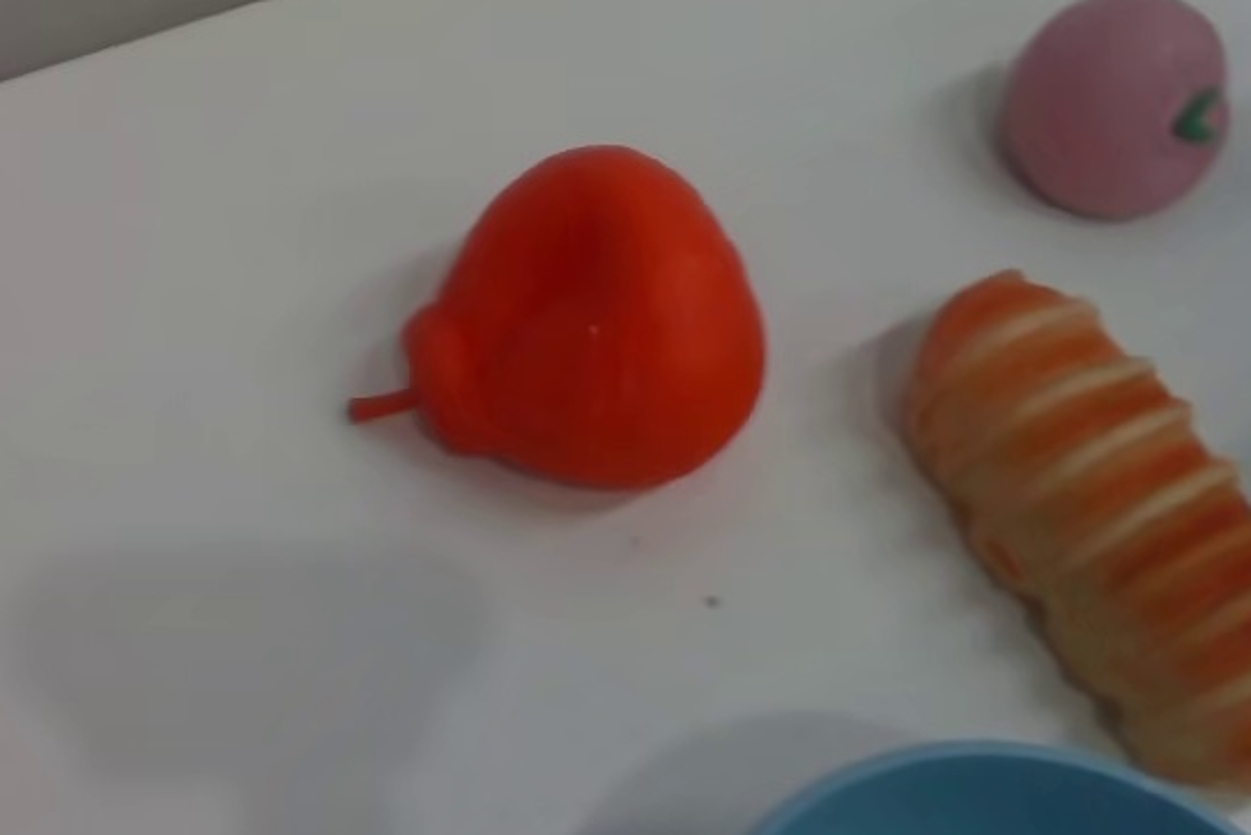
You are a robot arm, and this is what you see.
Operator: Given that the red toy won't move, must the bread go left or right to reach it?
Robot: left
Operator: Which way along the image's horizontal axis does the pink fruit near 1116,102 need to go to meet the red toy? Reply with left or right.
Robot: left
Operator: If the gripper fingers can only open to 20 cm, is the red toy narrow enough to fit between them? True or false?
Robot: True
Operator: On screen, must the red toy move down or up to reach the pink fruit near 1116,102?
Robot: up
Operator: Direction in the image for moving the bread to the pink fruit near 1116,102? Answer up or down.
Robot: up
